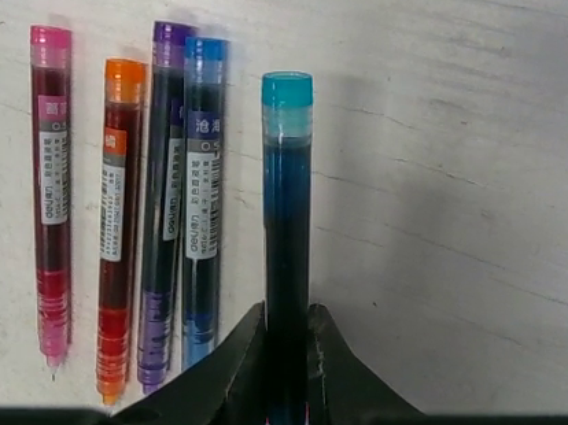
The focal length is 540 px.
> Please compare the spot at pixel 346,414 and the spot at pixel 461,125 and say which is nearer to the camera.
the spot at pixel 346,414
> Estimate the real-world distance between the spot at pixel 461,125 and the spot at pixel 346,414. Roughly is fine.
7cm
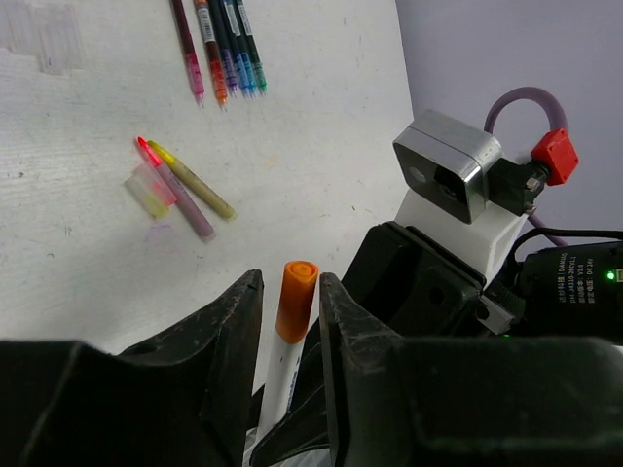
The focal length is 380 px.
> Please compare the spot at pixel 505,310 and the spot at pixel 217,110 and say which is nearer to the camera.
the spot at pixel 505,310
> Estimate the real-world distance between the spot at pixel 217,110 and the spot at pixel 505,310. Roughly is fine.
31cm
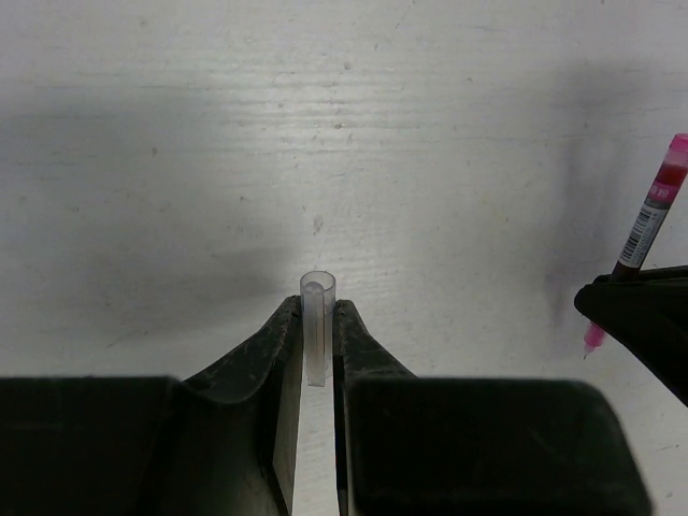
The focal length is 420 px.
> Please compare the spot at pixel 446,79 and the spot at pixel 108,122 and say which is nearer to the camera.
the spot at pixel 108,122
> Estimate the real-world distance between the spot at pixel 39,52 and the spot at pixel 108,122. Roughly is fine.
3cm
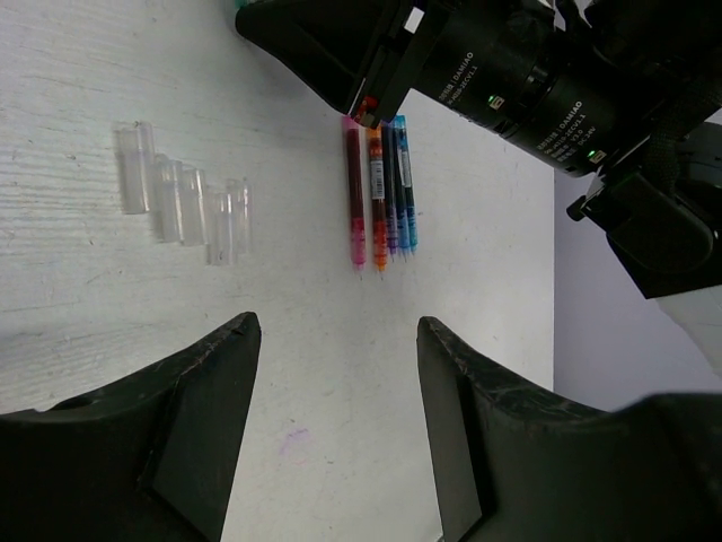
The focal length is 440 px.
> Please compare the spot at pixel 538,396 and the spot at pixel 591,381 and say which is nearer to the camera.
the spot at pixel 538,396
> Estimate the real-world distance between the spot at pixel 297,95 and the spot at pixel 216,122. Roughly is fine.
7cm
